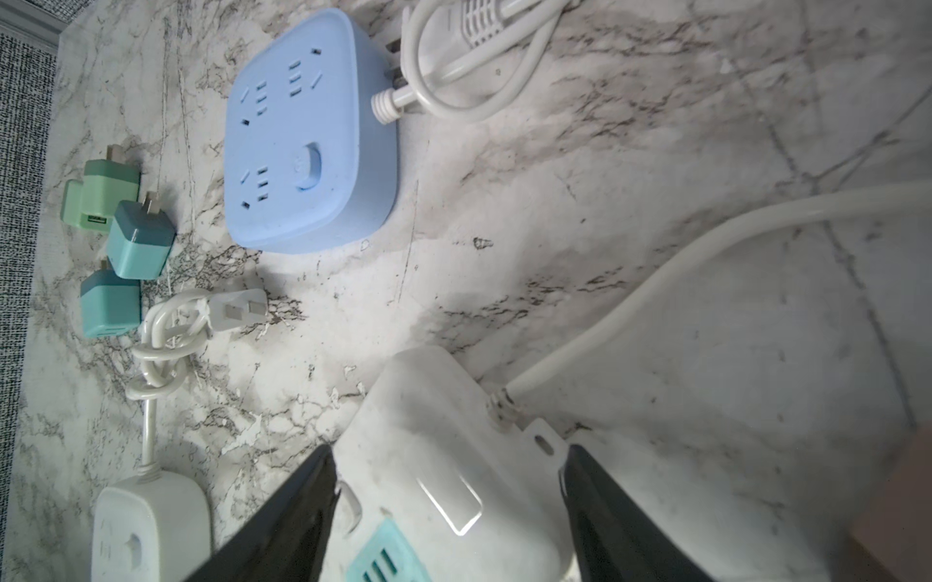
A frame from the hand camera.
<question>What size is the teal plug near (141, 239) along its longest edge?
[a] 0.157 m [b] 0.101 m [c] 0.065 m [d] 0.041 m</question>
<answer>[c]</answer>
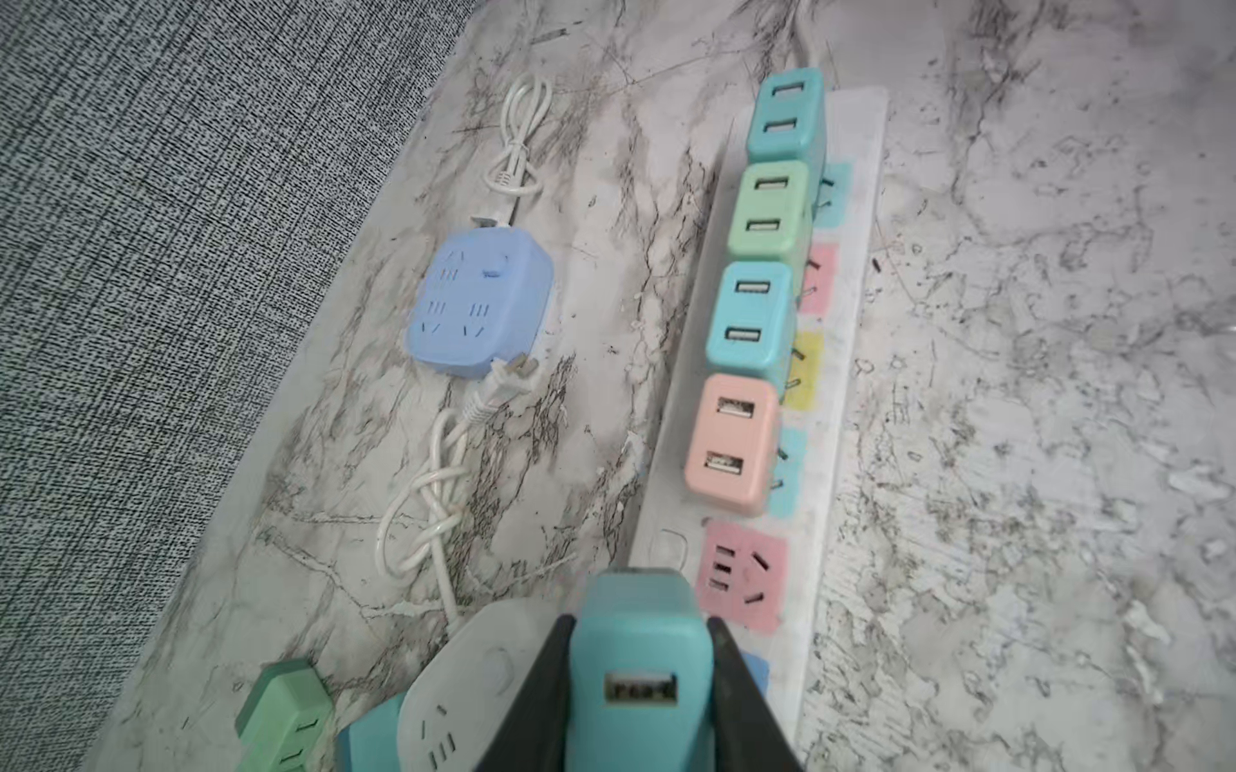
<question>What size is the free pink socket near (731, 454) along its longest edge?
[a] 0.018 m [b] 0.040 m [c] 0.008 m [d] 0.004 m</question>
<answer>[b]</answer>
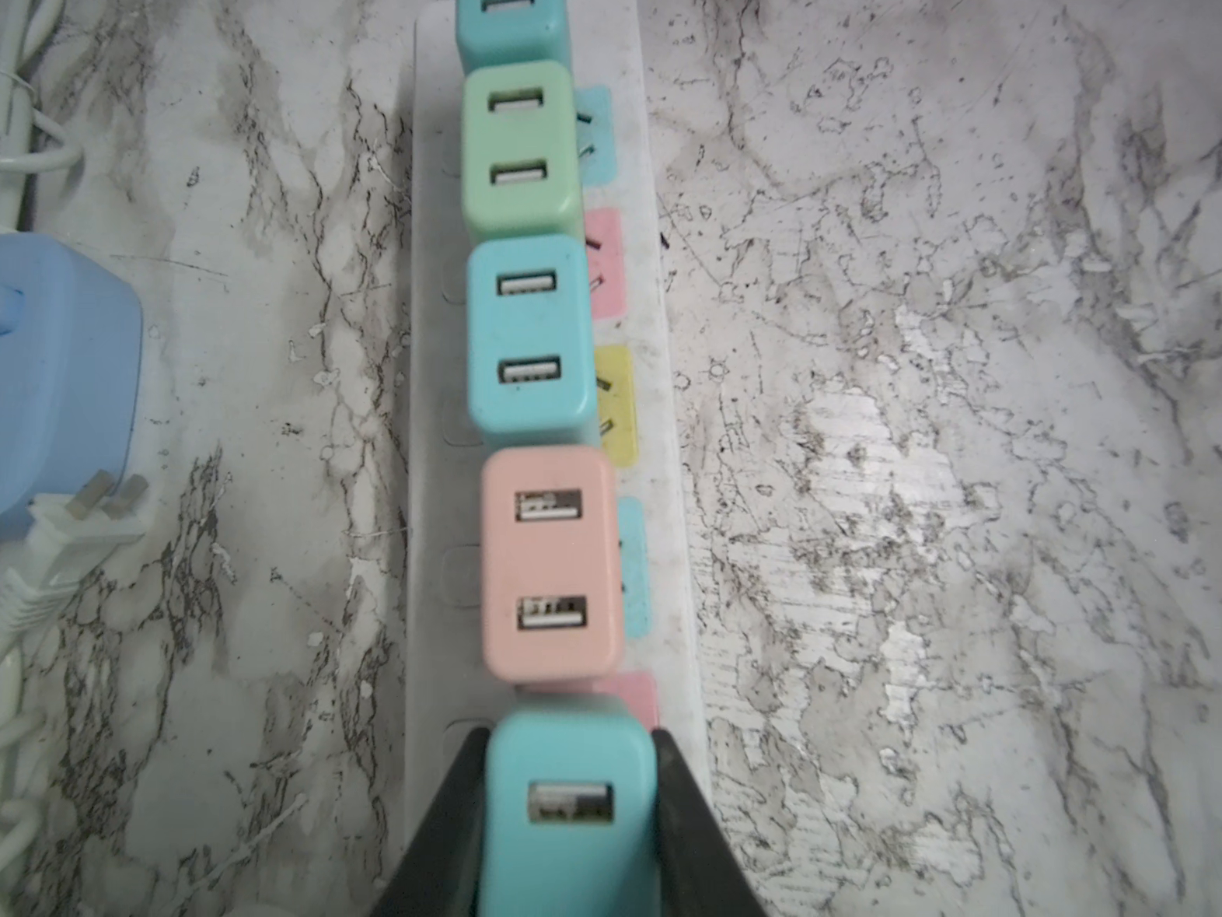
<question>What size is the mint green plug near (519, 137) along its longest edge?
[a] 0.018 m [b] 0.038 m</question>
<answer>[b]</answer>
